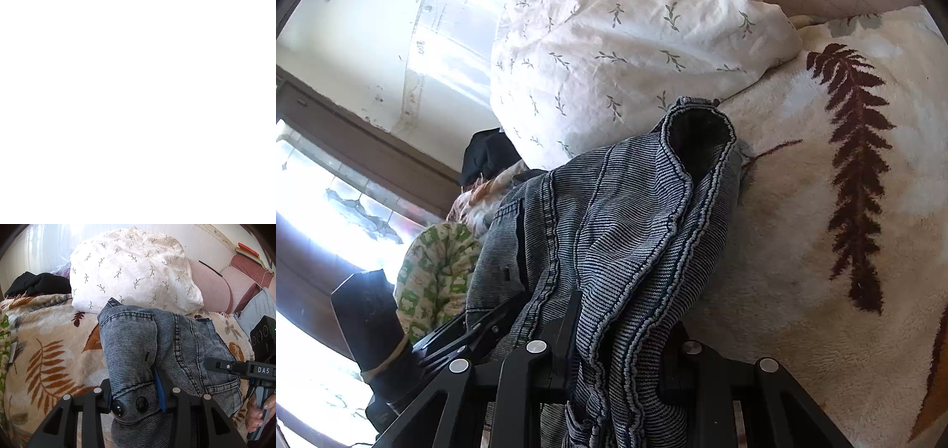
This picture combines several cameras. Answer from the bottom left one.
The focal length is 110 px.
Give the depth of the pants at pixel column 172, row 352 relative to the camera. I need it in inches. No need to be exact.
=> approximately 5 in
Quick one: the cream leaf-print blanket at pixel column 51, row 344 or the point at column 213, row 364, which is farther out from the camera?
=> the cream leaf-print blanket at pixel column 51, row 344
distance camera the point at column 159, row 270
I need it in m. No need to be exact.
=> approximately 0.20 m
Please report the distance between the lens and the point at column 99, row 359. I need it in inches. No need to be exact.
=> approximately 7 in
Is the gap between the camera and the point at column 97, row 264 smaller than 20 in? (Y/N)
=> Y
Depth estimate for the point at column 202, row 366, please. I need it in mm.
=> approximately 128 mm
